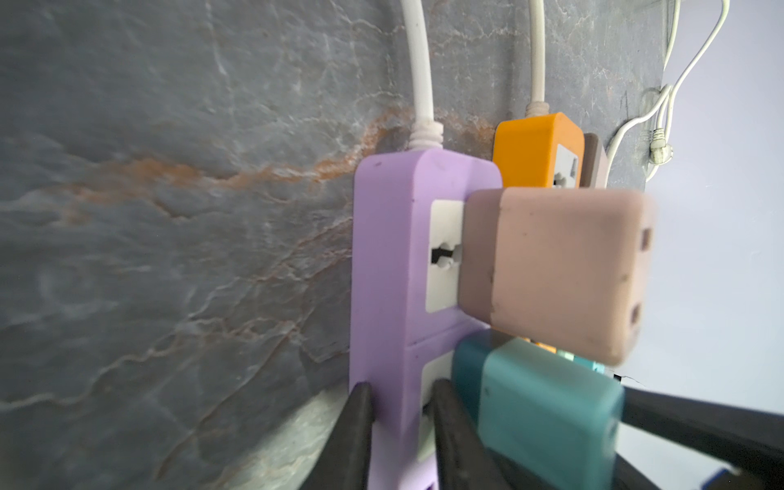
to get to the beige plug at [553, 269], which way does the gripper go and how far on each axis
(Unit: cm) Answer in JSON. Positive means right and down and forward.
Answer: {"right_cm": 4.0, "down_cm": -5.1, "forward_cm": -0.3}
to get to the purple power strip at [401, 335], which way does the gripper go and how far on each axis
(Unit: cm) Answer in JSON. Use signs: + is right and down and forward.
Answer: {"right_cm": 0.2, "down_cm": -2.7, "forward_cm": 0.1}
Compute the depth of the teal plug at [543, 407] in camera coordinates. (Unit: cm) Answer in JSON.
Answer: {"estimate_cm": 7.5}
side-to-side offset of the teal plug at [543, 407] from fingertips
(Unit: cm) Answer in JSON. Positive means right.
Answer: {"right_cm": 4.1}
